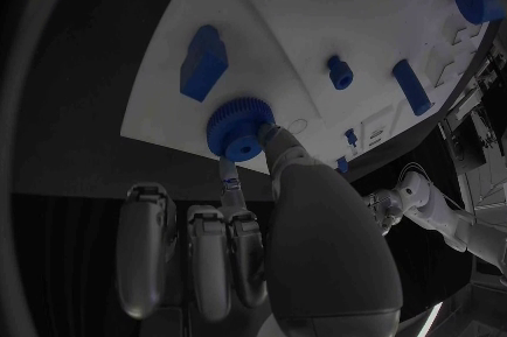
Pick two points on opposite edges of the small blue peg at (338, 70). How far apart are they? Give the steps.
Real size ≈ 1.8 cm
Edge pixels: (331, 56), (346, 86)
Apparent size = √((346 - 331)² + (86 - 56)²) = 34 px
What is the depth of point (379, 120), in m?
0.185
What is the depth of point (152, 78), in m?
0.068
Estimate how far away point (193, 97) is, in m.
0.064
